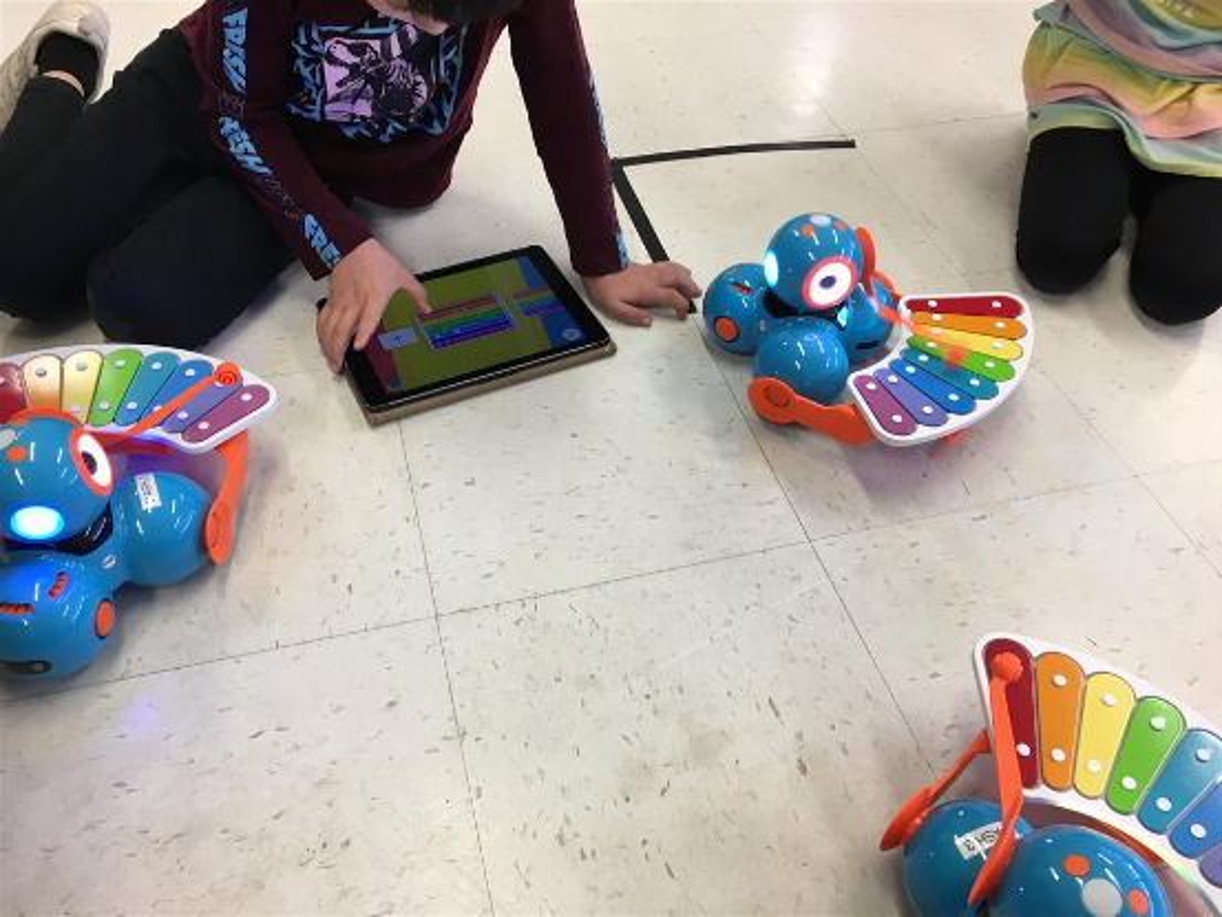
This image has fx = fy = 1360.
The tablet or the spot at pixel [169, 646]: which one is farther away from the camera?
The tablet.
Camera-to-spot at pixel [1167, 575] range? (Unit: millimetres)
1110mm.
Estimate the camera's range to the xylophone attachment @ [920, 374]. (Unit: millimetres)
1167mm.
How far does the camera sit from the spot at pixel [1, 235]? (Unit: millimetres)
1238mm.
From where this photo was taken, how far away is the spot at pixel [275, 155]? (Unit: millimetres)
1232mm.
